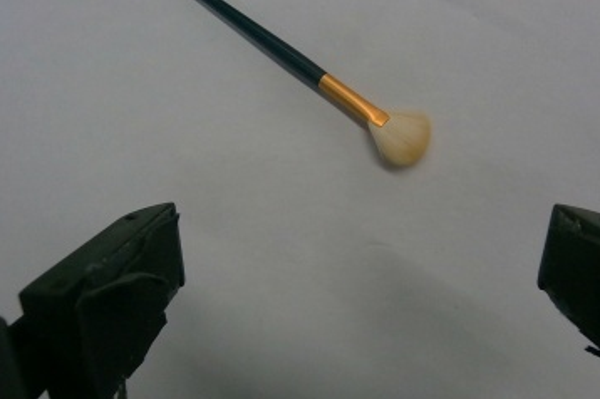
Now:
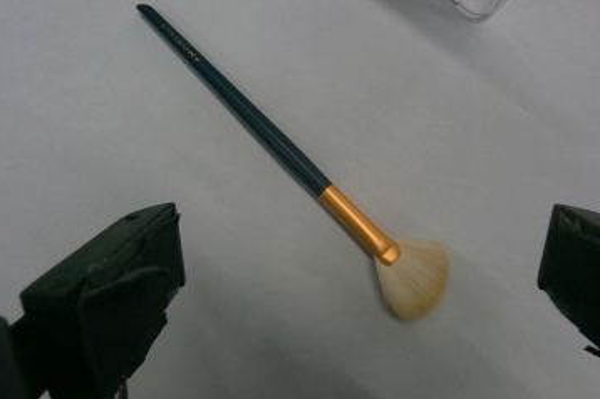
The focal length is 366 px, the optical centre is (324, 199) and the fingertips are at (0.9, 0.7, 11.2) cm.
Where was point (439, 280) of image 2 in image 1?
[424, 134]
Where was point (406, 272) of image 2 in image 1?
[395, 129]
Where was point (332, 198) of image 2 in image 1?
[329, 82]
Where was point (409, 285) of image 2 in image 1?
[398, 137]
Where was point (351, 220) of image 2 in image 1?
[345, 97]
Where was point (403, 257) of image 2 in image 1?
[391, 120]
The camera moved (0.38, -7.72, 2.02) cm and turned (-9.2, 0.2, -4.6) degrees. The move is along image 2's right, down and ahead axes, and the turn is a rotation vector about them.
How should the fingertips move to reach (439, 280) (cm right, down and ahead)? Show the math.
Same point in image 1: (424, 134)
Lens distortion: small
Corrected for the turn = (424, 134) rotated by (9.2, -0.2, 4.6) degrees = (434, 80)
Parallax in y = 80 - 280 = -200 px
Pixels from centre = 80 - 199 = -119 px
Depth = (focal length × move down - pixels from centre × move ahead) / parallax = (366 × (-7.72) - (-119) × 2.02) / (-200) = (-2825.52 - (-240.38)) / (-200) = -2585.14 / (-200) = 12.9 cm
Right of the camera = (x - centre x) × depth / focal length = (439 - 324) × 12.9 / 366 = 4.1 cm
Down from the camera = (y - centre y) × depth / focal length = (280 - 199) × 12.9 / 366 = 2.9 cm
From the fingertips = (right, down, depth) - fingertips = (4.1, 2.9, 12.9) - (0.9, 0.7, 11.2) = (3.2, 2.2, 1.7) cm
Would the fingertips close on that exact spot? no
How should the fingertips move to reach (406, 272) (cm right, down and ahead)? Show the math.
Same point in image 1: (395, 129)
Lens distortion: small
Corrected for the turn = (395, 129) rotated by (9.2, -0.2, 4.6) degrees = (405, 72)
Parallax in y = 72 - 272 = -200 px
Pixels from centre = 72 - 199 = -127 px
Depth = (focal length × move down - pixels from centre × move ahead) / parallax = (366 × (-7.72) - (-127) × 2.02) / (-200) = (-2825.52 - (-256.54)) / (-200) = -2568.98 / (-200) = 12.8 cm
Right of the camera = (x - centre x) × depth / focal length = (406 - 324) × 12.8 / 366 = 2.9 cm
Down from the camera = (y - centre y) × depth / focal length = (272 - 199) × 12.8 / 366 = 2.6 cm
From the fingertips = (right, down, depth) - fingertips = (2.9, 2.6, 12.8) - (0.9, 0.7, 11.2) = (2.0, 1.9, 1.6) cm
Would the fingertips close on that exact spot? no
